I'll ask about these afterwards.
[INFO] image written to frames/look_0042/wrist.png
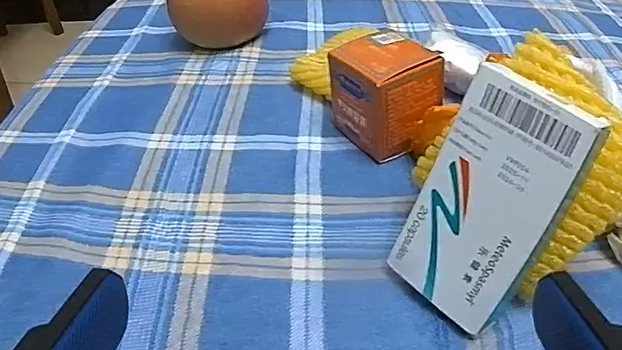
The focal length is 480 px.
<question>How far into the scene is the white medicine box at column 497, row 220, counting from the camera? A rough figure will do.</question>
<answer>16 centimeters</answer>
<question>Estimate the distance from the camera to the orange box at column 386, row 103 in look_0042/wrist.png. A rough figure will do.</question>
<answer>23 centimeters</answer>
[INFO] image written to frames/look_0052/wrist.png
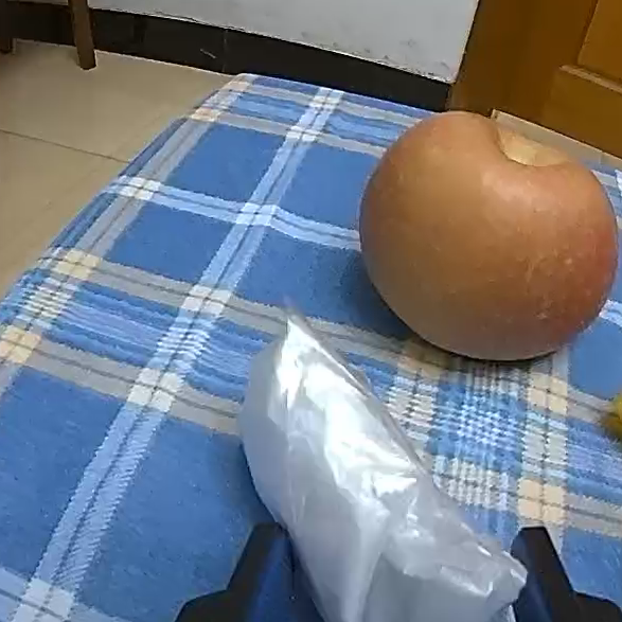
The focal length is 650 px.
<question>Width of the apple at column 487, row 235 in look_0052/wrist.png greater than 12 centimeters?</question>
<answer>no</answer>
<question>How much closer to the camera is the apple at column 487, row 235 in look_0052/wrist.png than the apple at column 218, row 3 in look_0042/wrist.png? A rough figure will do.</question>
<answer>17 centimeters</answer>
